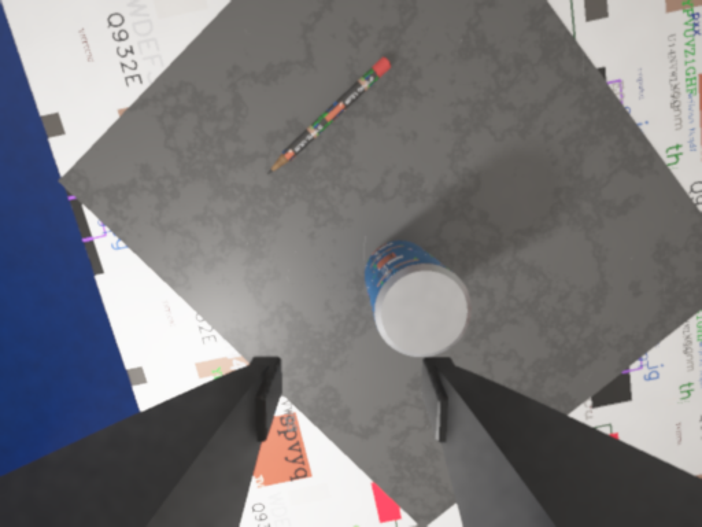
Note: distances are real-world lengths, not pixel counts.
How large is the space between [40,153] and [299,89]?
1.207 m

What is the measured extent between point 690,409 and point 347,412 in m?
0.361

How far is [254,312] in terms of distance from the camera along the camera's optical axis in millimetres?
398

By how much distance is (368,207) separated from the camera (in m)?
0.382

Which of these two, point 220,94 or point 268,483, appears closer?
point 220,94

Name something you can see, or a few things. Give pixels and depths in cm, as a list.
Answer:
- can (416,299): 27.3 cm
- pen (332,113): 35.4 cm

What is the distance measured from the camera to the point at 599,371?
420 millimetres

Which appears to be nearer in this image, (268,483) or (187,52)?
(187,52)

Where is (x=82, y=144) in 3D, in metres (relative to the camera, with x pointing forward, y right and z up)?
(0.365, -0.238, 0.105)

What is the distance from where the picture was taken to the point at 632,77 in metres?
0.367

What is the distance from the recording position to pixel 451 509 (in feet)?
1.467

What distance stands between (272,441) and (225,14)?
40.3 cm

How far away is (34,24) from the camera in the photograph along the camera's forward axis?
13.59 inches

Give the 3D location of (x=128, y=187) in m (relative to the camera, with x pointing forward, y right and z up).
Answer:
(0.372, -0.202, 0.069)

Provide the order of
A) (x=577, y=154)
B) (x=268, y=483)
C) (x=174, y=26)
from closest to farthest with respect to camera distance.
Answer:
(x=174, y=26) → (x=577, y=154) → (x=268, y=483)

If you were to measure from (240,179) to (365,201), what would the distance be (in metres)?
0.115

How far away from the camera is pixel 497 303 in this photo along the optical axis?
1.322 ft

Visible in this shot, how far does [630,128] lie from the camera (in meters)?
0.375
